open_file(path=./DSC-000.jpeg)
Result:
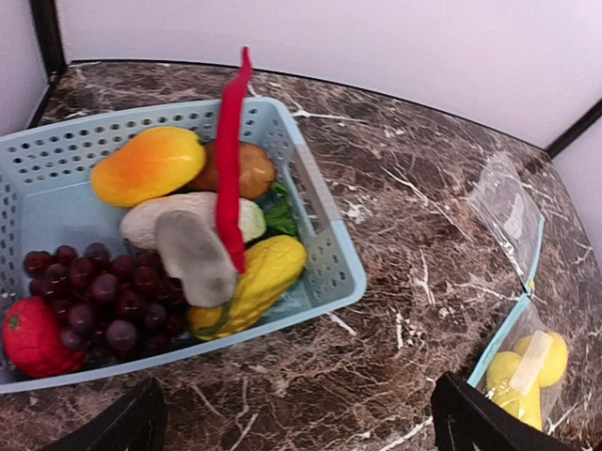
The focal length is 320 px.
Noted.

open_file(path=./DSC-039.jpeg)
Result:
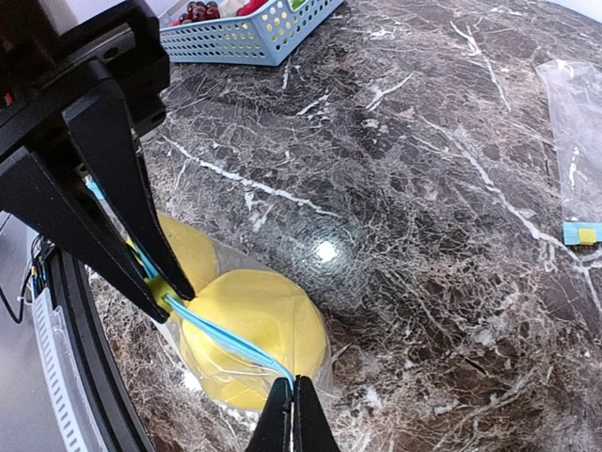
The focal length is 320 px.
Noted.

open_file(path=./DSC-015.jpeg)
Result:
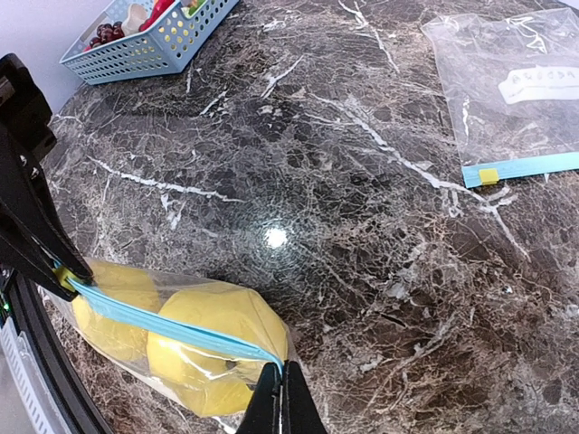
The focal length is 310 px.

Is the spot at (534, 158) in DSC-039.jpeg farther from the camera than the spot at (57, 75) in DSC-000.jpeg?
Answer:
no
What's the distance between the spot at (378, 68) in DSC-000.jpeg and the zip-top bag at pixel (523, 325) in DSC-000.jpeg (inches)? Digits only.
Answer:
18.2
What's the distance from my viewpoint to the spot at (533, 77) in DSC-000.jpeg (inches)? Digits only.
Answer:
19.9
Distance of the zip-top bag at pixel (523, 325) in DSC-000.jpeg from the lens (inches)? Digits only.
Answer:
13.8
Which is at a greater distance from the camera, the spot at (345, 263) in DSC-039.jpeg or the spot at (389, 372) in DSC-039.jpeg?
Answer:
spot at (345, 263) in DSC-039.jpeg
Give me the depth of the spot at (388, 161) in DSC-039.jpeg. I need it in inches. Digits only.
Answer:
10.0
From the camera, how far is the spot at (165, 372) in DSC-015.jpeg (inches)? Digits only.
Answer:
5.0
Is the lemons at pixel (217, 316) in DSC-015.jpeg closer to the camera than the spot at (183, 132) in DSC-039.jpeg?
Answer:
yes
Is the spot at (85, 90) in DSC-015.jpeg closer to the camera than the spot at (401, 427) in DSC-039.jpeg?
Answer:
no
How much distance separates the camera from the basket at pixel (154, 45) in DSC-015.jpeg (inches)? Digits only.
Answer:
12.5
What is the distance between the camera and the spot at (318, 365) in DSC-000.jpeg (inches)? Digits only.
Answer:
10.9
